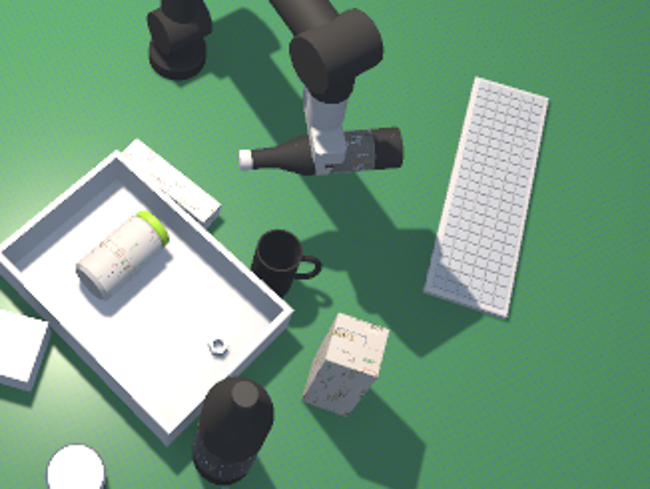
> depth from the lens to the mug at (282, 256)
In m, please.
1.46
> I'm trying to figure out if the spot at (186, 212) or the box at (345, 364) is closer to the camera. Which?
box at (345, 364)
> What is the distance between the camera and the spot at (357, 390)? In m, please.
1.29
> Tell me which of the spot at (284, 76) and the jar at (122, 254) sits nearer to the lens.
jar at (122, 254)
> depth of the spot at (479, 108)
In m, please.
1.67
